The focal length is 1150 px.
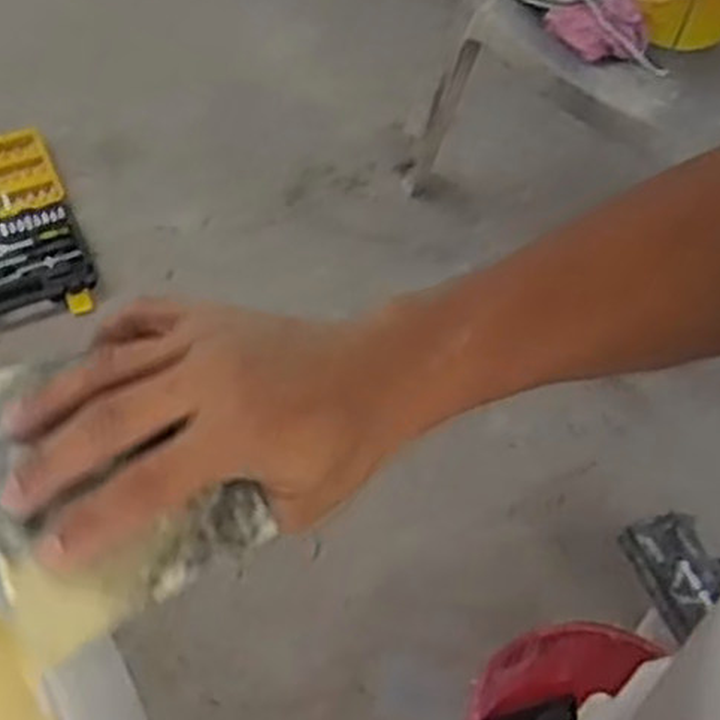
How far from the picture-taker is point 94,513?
0.405 m

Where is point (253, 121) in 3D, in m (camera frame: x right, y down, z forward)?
(-0.208, -0.465, 2.227)

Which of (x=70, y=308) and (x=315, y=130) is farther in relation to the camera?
(x=315, y=130)

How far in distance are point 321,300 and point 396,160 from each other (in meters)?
0.378

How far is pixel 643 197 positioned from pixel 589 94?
1213mm

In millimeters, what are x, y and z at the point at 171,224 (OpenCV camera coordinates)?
(-338, -242, 2038)

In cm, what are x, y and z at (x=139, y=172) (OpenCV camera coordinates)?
(-41.7, -35.6, 215.1)

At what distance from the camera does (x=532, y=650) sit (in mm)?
1388

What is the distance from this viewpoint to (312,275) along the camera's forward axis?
199.9 cm

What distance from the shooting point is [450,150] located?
6.893ft

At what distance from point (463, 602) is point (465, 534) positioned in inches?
3.81

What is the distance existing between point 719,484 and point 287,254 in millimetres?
782

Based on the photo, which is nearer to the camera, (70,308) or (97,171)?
(70,308)

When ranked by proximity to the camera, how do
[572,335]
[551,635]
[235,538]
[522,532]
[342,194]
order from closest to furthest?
[235,538] → [572,335] → [551,635] → [522,532] → [342,194]

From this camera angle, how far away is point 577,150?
2.079 metres

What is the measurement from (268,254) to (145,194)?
0.926ft

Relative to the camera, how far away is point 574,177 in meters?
2.085

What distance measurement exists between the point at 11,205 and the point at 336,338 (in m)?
1.671

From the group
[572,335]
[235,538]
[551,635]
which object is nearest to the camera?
[235,538]

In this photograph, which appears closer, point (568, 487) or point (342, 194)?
point (568, 487)

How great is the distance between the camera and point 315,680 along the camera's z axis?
5.213 feet

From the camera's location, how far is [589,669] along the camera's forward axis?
1.405m

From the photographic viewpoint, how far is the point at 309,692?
62.20 inches
